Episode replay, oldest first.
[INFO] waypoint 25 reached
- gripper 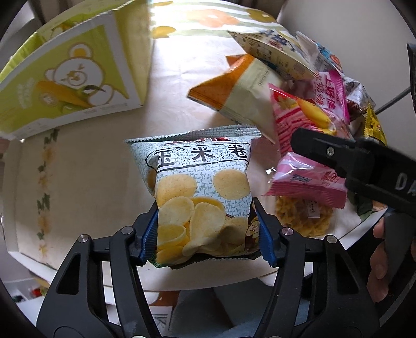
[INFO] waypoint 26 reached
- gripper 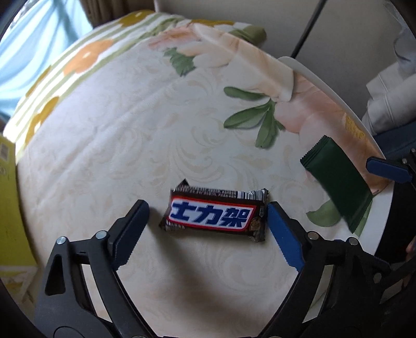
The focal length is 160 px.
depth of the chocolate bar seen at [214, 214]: 4.1 inches
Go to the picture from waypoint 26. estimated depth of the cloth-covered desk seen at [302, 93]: 5.9 inches
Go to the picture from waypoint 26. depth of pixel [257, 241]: 4.2 inches
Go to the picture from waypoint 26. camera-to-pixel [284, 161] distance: 5.2 inches
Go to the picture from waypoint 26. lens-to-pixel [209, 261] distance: 4.1 inches
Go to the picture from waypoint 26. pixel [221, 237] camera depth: 4.4 inches
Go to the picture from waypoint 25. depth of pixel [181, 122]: 7.2 inches
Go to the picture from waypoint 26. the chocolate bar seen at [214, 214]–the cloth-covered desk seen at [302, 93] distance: 6.3 inches
